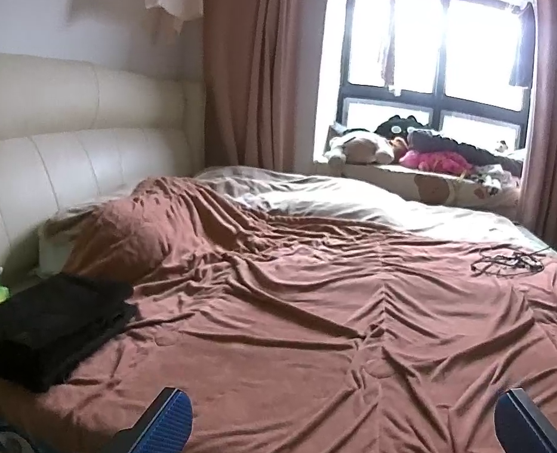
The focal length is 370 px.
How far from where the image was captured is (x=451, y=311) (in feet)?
2.473

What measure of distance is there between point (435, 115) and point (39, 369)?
2.796 m

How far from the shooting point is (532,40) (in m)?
1.726

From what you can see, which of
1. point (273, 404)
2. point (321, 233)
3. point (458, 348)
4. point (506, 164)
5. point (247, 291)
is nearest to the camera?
point (273, 404)

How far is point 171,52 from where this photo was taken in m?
1.804

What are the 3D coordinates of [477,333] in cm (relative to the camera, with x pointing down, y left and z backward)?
(21.1, -40.6, -65.0)

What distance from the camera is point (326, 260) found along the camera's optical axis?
105.1 centimetres

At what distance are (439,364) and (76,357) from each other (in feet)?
1.971

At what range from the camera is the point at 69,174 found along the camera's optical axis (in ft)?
3.525

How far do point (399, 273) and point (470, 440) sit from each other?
59.6 centimetres

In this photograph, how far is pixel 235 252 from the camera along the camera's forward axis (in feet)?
3.504

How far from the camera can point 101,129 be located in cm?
127.6

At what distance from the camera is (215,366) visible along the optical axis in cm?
55.5

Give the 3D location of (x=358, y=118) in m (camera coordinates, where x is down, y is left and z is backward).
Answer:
(-0.831, -0.579, -2.673)

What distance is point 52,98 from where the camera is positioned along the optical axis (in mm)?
1007

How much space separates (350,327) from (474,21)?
2695 mm

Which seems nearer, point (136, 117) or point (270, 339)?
point (270, 339)

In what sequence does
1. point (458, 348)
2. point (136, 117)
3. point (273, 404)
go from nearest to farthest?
point (273, 404) → point (458, 348) → point (136, 117)

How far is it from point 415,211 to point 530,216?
71.1cm

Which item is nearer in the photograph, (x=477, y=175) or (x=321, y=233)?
(x=321, y=233)

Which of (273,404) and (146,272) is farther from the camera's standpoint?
(146,272)

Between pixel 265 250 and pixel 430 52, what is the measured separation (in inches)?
87.32

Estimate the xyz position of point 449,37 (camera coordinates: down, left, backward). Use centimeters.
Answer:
(-148.7, -120.4, -231.6)
